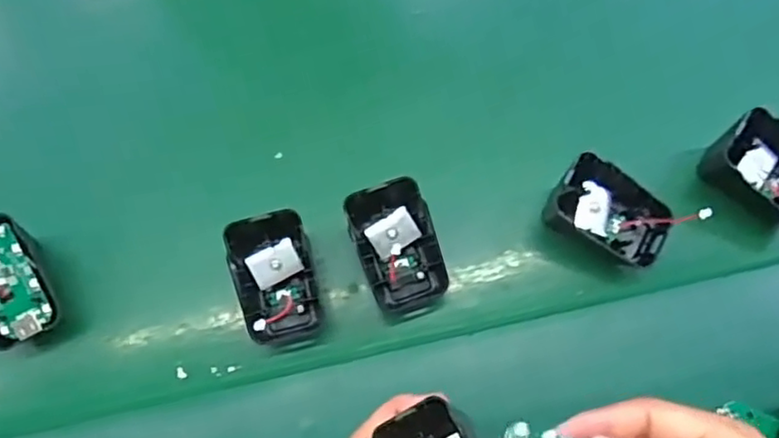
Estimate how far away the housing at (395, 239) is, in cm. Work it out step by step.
Endpoints: (376, 185), (419, 310)
True span: about 7.5 cm
Apparent span = sqrt((419 - 376)^2 + (310 - 185)^2) = 132 px
Focal length: about 630 px
Depth = focal length * true span / apparent span = 630 * 7.5 / 132 = 35.8 cm
